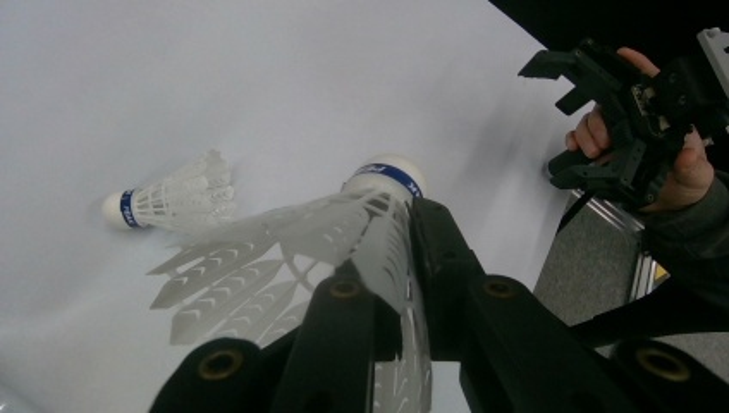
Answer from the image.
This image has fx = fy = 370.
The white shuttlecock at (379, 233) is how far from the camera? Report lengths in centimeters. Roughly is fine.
About 10cm
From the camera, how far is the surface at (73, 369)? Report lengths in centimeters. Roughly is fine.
About 22cm
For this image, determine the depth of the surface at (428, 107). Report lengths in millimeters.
About 386mm
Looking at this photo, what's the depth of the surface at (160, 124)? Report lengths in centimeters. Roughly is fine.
About 29cm
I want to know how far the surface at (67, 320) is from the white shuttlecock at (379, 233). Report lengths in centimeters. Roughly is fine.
About 24cm
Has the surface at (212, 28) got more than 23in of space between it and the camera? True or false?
False
